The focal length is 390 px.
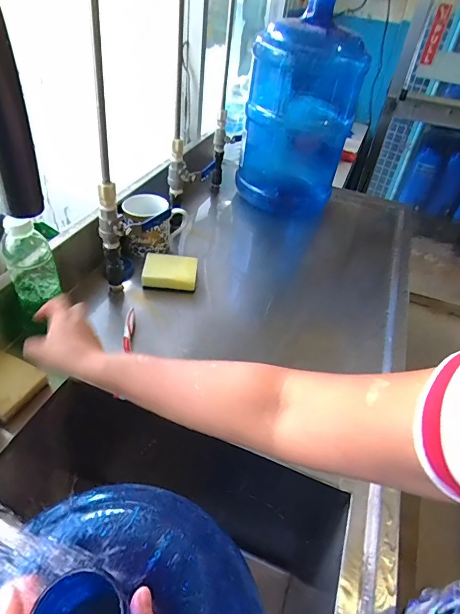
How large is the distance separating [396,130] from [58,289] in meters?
2.38

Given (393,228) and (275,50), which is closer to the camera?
(275,50)

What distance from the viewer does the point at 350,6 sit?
62.05 inches

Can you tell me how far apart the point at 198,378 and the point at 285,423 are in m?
0.10

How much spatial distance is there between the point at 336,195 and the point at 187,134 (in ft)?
1.50

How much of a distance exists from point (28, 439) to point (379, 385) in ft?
1.79

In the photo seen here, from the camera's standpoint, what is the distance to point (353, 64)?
32.33 inches

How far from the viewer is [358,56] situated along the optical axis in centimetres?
80.9

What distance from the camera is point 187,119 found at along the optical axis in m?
1.08

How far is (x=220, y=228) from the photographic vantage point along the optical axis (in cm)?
110.4

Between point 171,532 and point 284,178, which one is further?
point 284,178

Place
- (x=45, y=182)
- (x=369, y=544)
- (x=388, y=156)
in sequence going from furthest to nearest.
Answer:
(x=388, y=156)
(x=45, y=182)
(x=369, y=544)

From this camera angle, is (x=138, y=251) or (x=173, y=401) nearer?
(x=173, y=401)

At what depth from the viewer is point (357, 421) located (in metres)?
0.28

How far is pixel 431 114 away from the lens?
64.54 inches

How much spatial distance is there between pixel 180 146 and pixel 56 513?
656 mm

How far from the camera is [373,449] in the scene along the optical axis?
0.887 feet

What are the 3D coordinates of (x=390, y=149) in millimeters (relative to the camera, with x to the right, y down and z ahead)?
(985, -968, 2406)

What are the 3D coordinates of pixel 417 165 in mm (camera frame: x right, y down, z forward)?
(1121, -848, 2344)

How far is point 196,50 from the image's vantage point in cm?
96.8

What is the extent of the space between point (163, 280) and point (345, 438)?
497 millimetres

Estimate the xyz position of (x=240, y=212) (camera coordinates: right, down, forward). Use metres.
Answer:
(0.027, -0.243, 1.006)

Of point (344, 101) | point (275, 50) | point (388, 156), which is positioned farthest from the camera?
point (388, 156)
